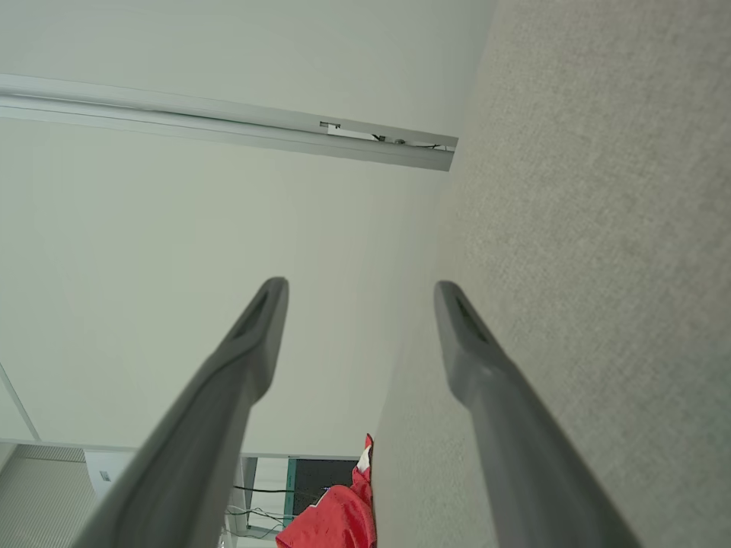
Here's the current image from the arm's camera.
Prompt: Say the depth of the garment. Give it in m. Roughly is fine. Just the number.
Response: 0.55

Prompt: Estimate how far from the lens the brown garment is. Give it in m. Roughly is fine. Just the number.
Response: No brown garment in view

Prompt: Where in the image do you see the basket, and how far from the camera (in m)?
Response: Not in the image

